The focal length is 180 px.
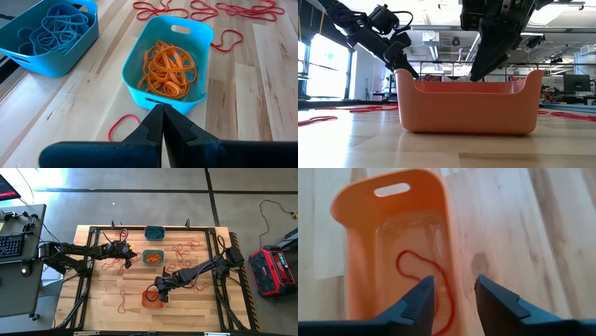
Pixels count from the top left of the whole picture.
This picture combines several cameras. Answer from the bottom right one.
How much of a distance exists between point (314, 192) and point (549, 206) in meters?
0.286

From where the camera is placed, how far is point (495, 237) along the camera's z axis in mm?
178

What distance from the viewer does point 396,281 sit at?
18.5cm

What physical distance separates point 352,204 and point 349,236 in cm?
2.9

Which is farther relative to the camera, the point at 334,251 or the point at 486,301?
the point at 334,251

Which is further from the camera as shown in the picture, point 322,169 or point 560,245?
point 322,169

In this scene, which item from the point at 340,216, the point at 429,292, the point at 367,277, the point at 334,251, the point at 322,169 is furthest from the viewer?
the point at 322,169

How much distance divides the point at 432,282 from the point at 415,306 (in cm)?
2.7

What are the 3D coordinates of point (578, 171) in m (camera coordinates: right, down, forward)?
(0.124, -0.076, 0.173)

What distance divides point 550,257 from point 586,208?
0.055 m

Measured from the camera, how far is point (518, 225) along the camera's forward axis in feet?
0.575

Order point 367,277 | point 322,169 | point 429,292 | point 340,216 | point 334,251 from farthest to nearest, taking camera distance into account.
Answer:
point 322,169 → point 334,251 → point 367,277 → point 340,216 → point 429,292

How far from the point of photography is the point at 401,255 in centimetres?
19.0

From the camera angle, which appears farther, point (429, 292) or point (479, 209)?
point (479, 209)

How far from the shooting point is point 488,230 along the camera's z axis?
0.590 ft

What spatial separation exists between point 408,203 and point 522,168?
0.121 meters

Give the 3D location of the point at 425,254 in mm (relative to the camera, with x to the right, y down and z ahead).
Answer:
(-22, 2, 185)

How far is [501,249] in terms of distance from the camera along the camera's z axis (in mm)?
174

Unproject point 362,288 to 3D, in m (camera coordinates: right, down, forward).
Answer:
(-0.082, 0.035, 0.170)

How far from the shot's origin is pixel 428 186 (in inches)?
5.95

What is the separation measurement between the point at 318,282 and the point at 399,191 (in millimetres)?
150

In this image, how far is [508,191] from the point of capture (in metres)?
0.183

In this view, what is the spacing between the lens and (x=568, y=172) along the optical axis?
175 millimetres
